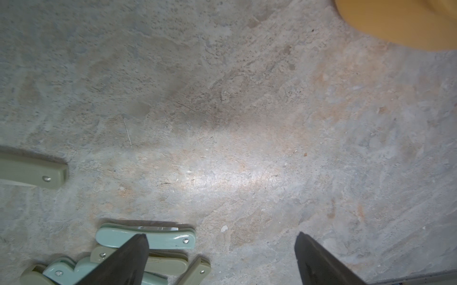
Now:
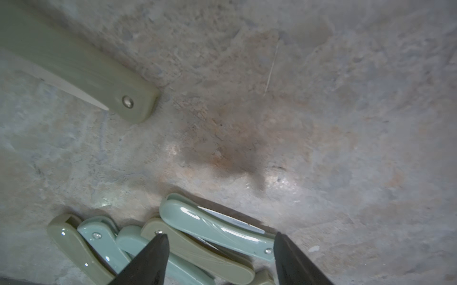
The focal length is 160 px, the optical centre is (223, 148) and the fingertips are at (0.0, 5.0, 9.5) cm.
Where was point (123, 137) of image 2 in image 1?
[56, 198]
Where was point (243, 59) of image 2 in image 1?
[109, 133]
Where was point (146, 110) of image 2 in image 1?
[60, 179]
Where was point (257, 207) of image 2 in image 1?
[167, 213]
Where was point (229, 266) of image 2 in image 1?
[164, 262]
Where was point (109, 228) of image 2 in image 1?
[67, 264]
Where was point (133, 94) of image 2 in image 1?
[48, 173]
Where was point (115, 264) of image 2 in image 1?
out of view
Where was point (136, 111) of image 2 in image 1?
[54, 182]
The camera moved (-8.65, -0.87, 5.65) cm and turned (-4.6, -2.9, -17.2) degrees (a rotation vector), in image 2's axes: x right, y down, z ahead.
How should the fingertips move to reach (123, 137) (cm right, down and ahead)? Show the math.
Same point in image 1: (56, 198)
Lens distortion: small
Without the rotation = (56, 198) rotated by (4.6, 2.9, 17.2) degrees = (68, 135)
Disparity in x = 68 - 123 = -55 px
Pixels from centre = 68 - 223 = -155 px
Depth = (focal length * move right - pixels from centre * move ahead) / disparity = (160 * (-8.65) - (-155) * 5.65) / (-55) = (-1384 - (-875.75)) / (-55) = -508.25 / (-55) = 9.2 cm
Right of the camera = (x - centre x) * depth / focal length = (123 - 223) * 9.2 / 160 = -5.7 cm
Down from the camera = (y - centre y) * depth / focal length = (137 - 148) * 9.2 / 160 = -0.6 cm
From the fingertips = (right, down, depth) - fingertips = (-5.7, -0.6, 9.2) - (0.0, 5.0, 9.5) = (-5.7, -5.6, -0.3) cm
Between the fingers? no
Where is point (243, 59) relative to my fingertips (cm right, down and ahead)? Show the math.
Same point in image 1: (109, 133)
Lens distortion: small
Without the rotation = (109, 133) rotated by (4.6, 2.9, 17.2) degrees = (130, 89)
Disparity in x = 130 - 243 = -113 px
Pixels from centre = 130 - 223 = -93 px
Depth = (focal length * move right - pixels from centre * move ahead) / disparity = (160 * (-8.65) - (-93) * 5.65) / (-113) = (-1384 - (-525.45)) / (-113) = -858.55 / (-113) = 7.6 cm
Right of the camera ~ 1.0 cm
Down from the camera ~ -4.0 cm
From the fingertips = (right, down, depth) - fingertips = (1.0, -4.0, 7.6) - (0.0, 5.0, 9.5) = (1.0, -9.0, -1.9) cm
Between the fingers? no
